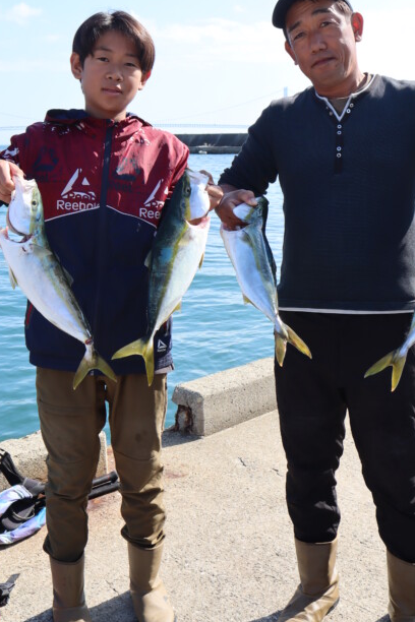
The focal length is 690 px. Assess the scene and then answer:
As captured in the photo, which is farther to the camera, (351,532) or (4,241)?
(351,532)

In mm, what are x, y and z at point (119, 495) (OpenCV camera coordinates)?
(-586, 1233, 4656)

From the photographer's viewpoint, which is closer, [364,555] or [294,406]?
[294,406]

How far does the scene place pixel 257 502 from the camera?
4563mm

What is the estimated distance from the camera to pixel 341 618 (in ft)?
11.3

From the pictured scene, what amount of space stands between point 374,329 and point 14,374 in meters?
9.90

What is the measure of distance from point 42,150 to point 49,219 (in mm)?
319

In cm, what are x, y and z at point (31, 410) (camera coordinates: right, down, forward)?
(-265, 149, 1050)

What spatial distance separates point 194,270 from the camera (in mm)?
3062

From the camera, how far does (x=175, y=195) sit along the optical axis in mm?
3045

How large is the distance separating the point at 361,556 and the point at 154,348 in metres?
1.81

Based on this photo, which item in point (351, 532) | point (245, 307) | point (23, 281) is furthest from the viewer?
point (245, 307)

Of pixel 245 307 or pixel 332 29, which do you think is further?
pixel 245 307

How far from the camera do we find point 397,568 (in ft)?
10.5

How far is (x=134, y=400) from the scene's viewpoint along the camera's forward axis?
336 centimetres

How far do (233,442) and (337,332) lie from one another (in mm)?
2559

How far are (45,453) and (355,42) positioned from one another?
3277 mm

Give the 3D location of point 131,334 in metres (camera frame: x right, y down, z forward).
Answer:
(-0.36, 0.11, 3.30)

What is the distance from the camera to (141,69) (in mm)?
3357

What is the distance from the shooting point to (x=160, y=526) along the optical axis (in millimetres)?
3526

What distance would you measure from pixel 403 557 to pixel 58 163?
7.98 ft

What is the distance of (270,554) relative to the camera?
13.1 feet

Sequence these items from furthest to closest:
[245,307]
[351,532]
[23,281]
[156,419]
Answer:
1. [245,307]
2. [351,532]
3. [156,419]
4. [23,281]
